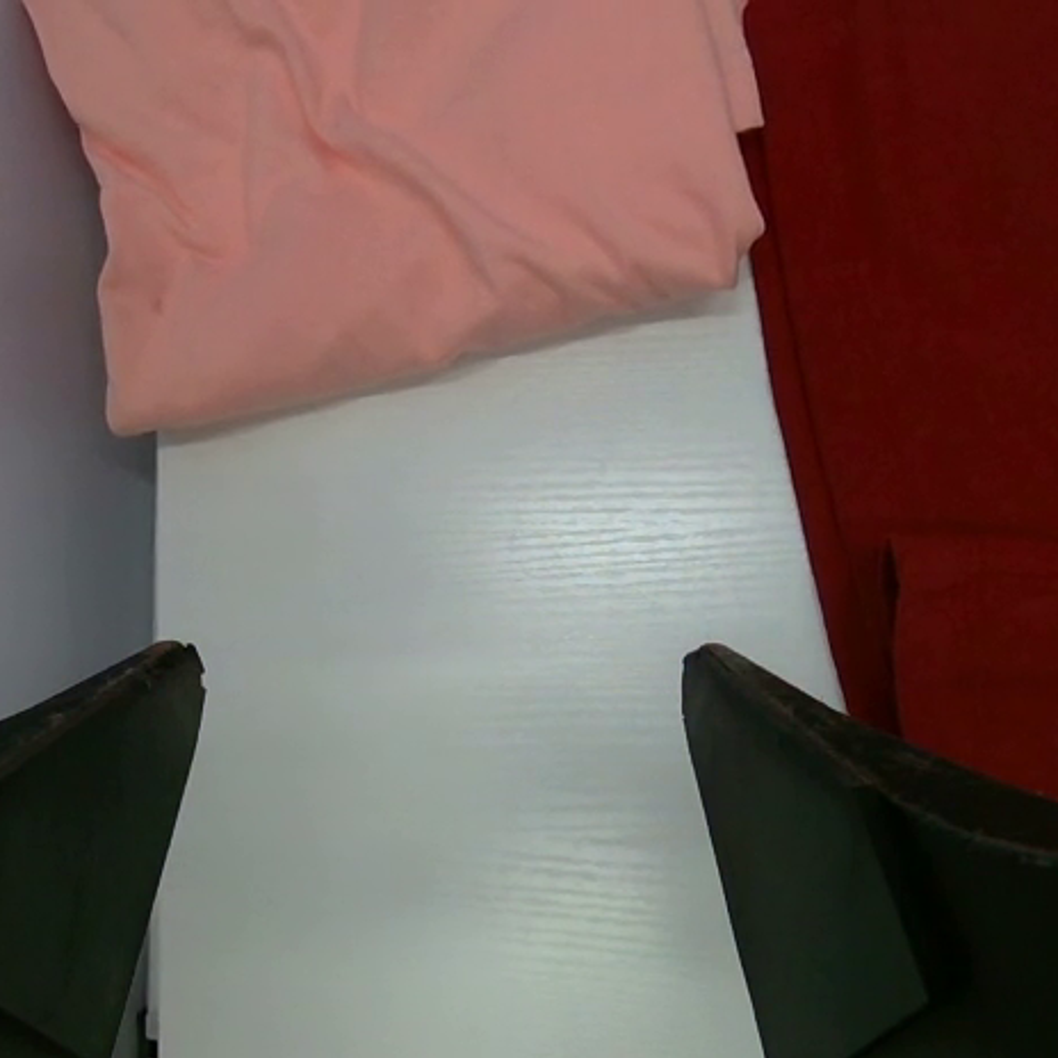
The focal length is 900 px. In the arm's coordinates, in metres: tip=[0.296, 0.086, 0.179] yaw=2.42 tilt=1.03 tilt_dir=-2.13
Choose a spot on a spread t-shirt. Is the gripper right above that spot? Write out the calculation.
Spread t-shirt: at (1013, 457)
Spot straight below the gripper: (579, 660)
Offset right in the picture: about 0.138 m
Offset up in the picture: about 0.061 m
Picture right, in the arm's axes = (cos(yaw), sin(yaw)) = (cos(2.42), sin(2.42)) = (-0.751, 0.661)
Picture up, in the arm's axes = (-sin(yaw), cos(yaw)) = (-0.661, -0.751)
Move = offset right * picture right + offset up * picture up = 0.138 * (-0.751, 0.661) + 0.061 * (-0.661, -0.751) = (-0.144, 0.045) m
New position = tip + move = (0.296, 0.086) + (-0.144, 0.045) = (0.152, 0.131) m
Length of the move = sqrt((-0.144)^2 + 0.045^2) = 0.151 m
Lined up (within 0.02 m)? 0.151 >= 0.02, so no
